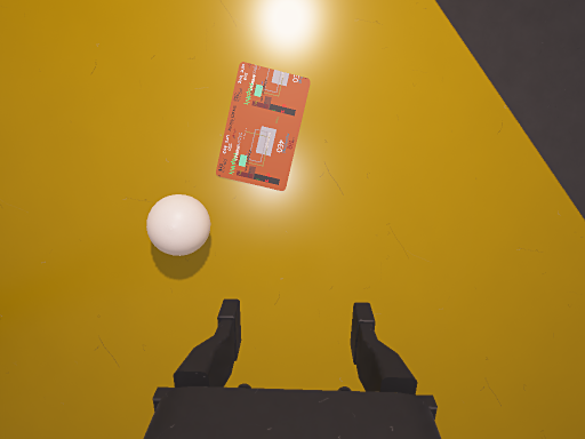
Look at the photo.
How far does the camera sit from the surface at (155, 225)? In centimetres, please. Roughly 24.8 cm.
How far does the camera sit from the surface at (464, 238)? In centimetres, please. Roughly 30.1 cm.
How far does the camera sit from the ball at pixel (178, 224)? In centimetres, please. Roughly 24.7 cm.
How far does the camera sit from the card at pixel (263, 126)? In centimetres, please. Roughly 28.6 cm.
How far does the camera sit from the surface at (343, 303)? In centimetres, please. Roughly 30.0 cm.
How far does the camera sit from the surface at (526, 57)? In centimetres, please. Roughly 98.2 cm.
